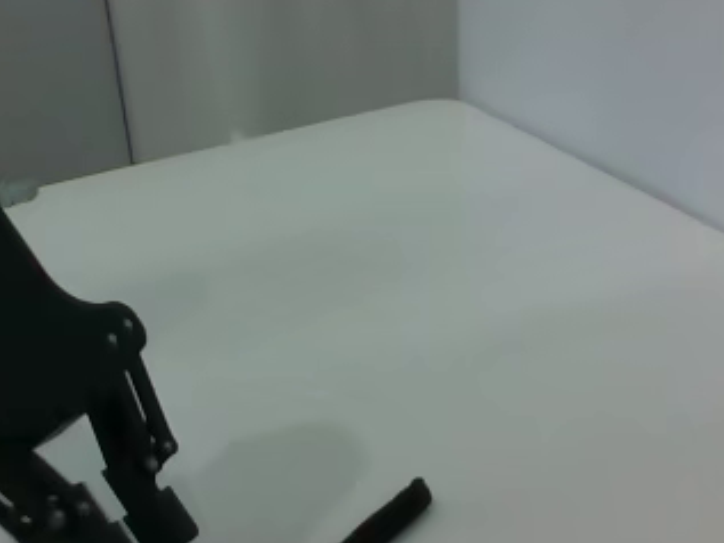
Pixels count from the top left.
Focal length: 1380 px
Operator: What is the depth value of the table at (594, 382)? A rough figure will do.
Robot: Roughly 58 centimetres.
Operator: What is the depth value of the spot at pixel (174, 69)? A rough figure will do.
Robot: Roughly 171 centimetres.
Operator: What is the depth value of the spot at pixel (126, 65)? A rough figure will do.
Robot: Roughly 187 centimetres.
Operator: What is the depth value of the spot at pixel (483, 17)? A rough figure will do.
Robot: Roughly 85 centimetres.
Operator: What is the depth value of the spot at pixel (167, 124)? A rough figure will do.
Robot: Roughly 178 centimetres.
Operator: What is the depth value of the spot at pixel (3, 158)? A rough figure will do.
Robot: Roughly 186 centimetres.
